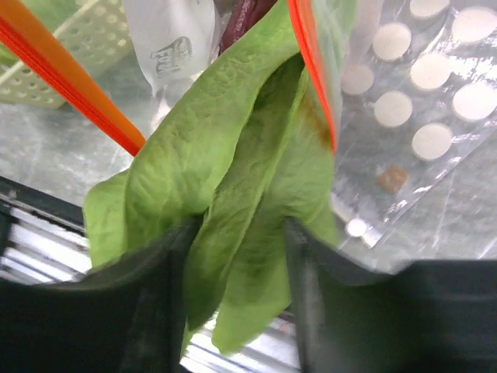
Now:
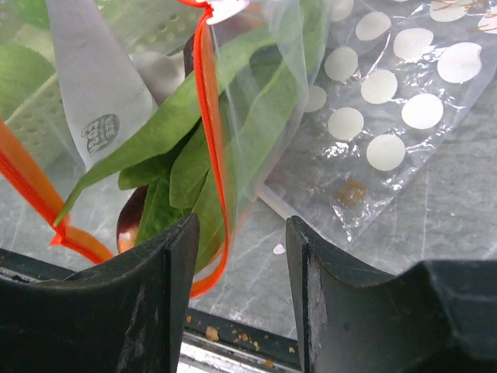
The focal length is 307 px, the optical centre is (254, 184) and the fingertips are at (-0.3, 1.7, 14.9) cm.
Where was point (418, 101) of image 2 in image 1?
[471, 90]
